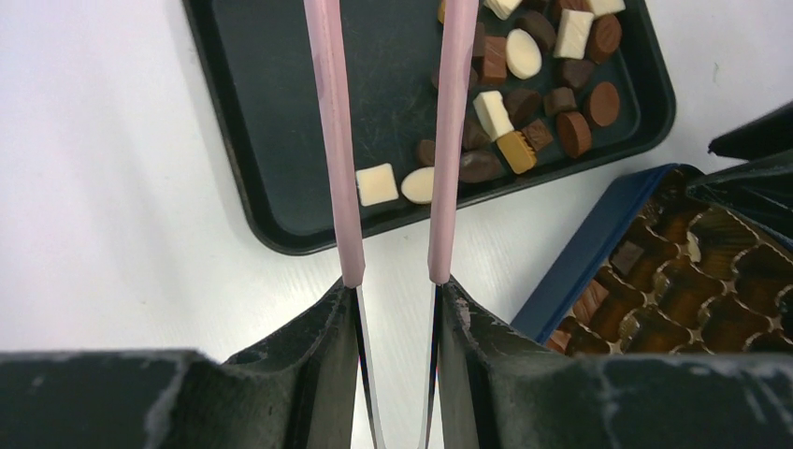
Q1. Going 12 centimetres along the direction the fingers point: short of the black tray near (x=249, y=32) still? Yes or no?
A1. Yes.

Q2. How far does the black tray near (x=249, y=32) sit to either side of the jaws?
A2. 4.6 inches left.

